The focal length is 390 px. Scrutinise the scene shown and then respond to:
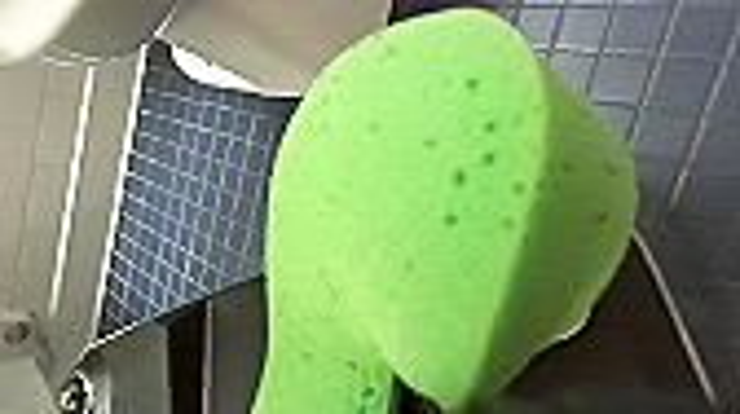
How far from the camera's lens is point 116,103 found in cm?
91.8

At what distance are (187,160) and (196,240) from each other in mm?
173

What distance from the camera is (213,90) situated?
787 millimetres

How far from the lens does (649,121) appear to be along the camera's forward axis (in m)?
0.407

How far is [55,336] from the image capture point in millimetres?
953

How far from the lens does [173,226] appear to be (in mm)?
852

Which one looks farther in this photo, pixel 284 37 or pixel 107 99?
pixel 107 99

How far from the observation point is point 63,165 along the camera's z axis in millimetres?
867

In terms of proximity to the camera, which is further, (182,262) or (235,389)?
(182,262)

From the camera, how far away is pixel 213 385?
1.326 feet

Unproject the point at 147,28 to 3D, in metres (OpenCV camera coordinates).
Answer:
(-0.220, -0.189, 0.397)

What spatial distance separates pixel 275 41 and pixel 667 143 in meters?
0.480

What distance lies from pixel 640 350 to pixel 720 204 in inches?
11.58

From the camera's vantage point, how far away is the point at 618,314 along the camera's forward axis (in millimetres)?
193

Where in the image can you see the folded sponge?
[442, 209]

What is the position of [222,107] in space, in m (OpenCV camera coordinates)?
(-0.275, -0.206, 0.770)

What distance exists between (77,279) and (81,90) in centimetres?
46.2

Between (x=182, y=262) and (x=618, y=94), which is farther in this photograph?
(x=182, y=262)
